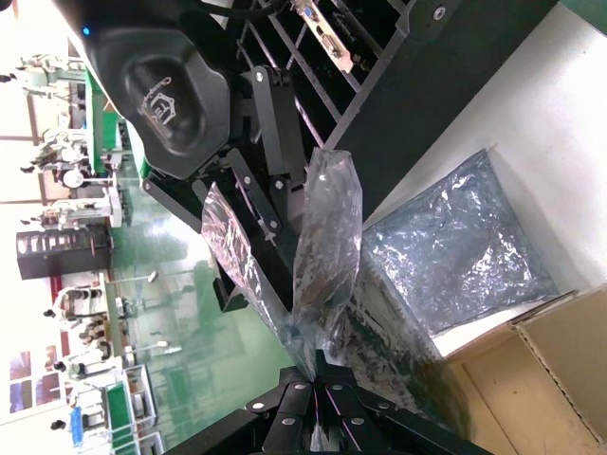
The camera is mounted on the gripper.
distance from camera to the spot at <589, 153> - 0.31 m
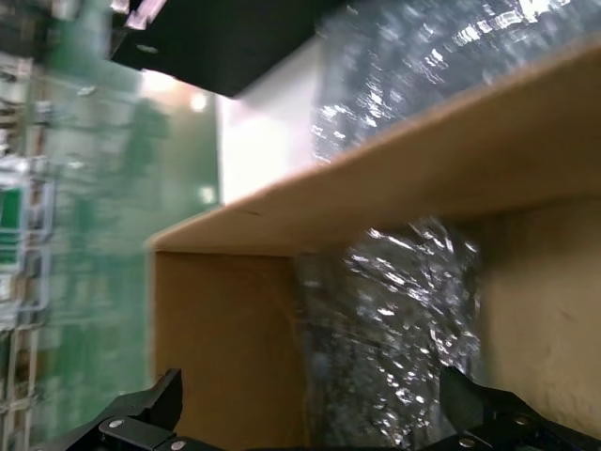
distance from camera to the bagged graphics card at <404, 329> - 0.26 m
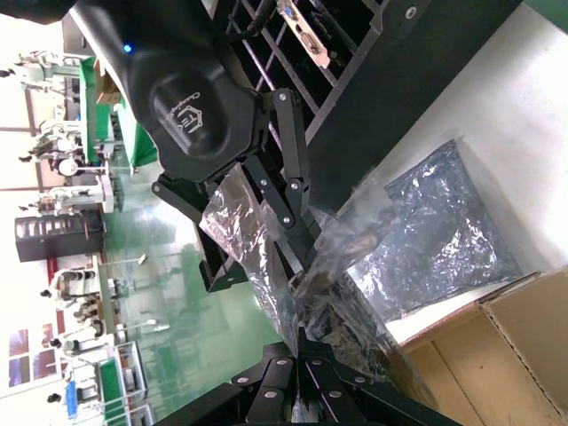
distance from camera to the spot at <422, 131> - 0.42 m
